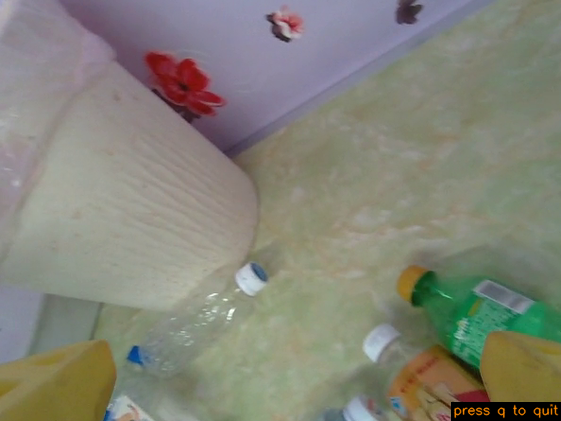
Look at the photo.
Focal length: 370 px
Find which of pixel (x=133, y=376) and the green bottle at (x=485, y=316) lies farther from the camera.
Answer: pixel (x=133, y=376)
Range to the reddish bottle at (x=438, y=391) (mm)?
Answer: 227 millimetres
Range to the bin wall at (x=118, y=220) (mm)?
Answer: 319 millimetres
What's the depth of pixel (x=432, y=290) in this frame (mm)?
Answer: 277 millimetres
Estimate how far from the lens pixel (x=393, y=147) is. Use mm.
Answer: 388 millimetres
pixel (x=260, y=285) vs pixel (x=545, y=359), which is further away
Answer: pixel (x=260, y=285)
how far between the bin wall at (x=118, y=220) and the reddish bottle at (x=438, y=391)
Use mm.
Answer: 276 millimetres
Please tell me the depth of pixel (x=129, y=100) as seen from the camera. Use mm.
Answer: 327 millimetres
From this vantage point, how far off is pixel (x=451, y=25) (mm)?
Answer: 416 millimetres
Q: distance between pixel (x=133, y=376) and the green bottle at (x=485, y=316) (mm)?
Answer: 360 millimetres
